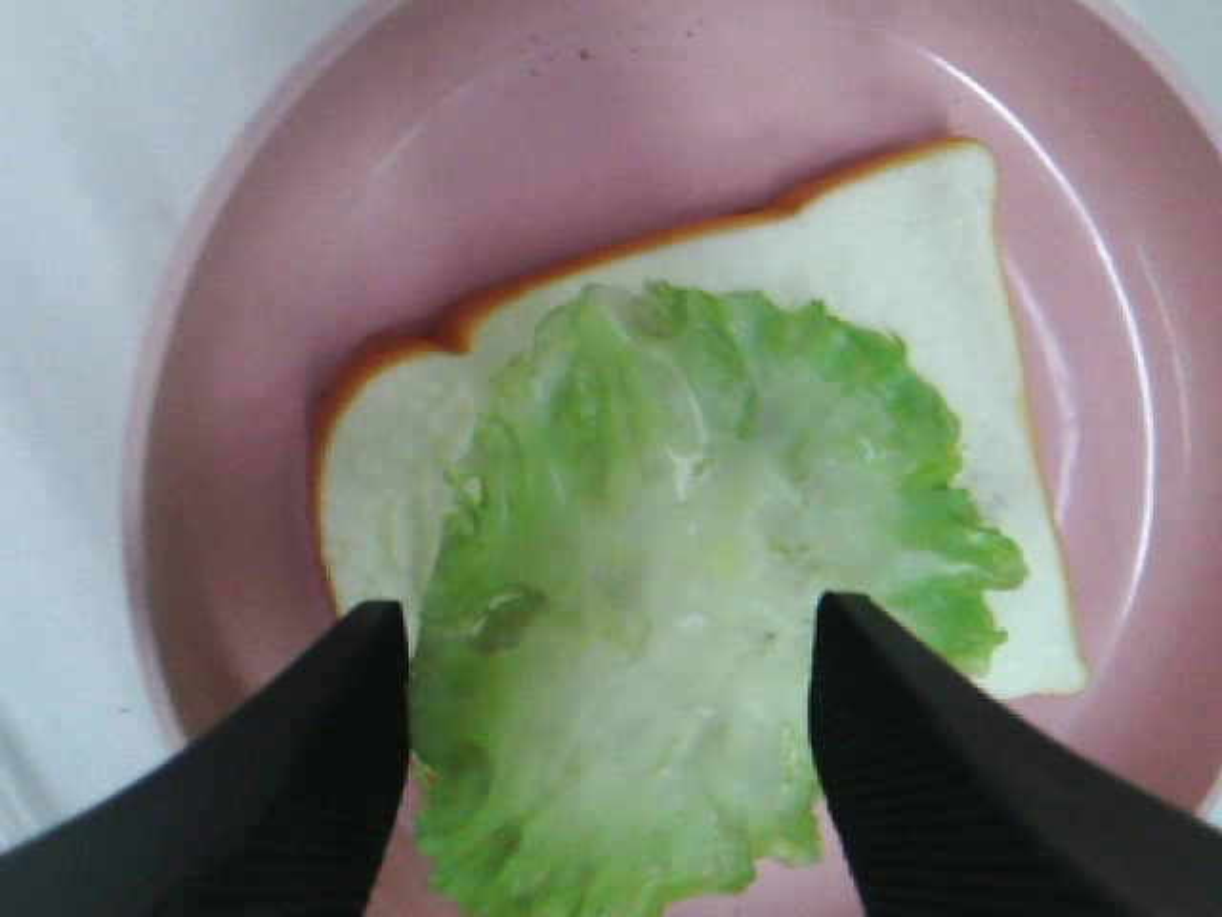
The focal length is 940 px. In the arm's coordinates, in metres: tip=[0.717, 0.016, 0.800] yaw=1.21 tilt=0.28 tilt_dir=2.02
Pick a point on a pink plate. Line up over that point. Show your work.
Pink plate: pixel (461, 144)
Spot straight below the gripper: (567, 585)
Error right in the image: about -0.015 m
Error up in the image: about 0.070 m
Image right, in the arm's axes = (cos(yaw), sin(yaw)) = (cos(1.21), sin(1.21)) = (0.353, 0.936)
Image up, in the arm's axes = (-sin(yaw), cos(yaw)) = (-0.936, 0.353)
Move = error right * image right + error up * image up = -0.015 * (0.353, 0.936) + 0.070 * (-0.936, 0.353) = (-0.071, 0.011) m
New position = tip + move = (0.717, 0.016) + (-0.071, 0.011) = (0.646, 0.027) m
Length of the move = sqrt((-0.071)^2 + 0.011^2) = 0.072 m
Lined up to begin with (within 0.02 m)? 0.072 >= 0.02, so no
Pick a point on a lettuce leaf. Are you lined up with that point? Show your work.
Lettuce leaf: pixel (694, 463)
Spot straight below the gripper: (567, 585)
Error right in the image: about 0.022 m
Error up in the image: about 0.019 m
Image right, in the arm's axes = (cos(yaw), sin(yaw)) = (cos(1.21), sin(1.21)) = (0.353, 0.936)
Image up, in the arm's axes = (-sin(yaw), cos(yaw)) = (-0.936, 0.353)
Move = error right * image right + error up * image up = 0.022 * (0.353, 0.936) + 0.019 * (-0.936, 0.353) = (-0.010, 0.027) m
New position = tip + move = (0.717, 0.016) + (-0.010, 0.027) = (0.707, 0.043) m
Length of the move = sqrt((-0.010)^2 + 0.027^2) = 0.029 m
Lined up (within 0.02 m)? 0.029 >= 0.02, so no
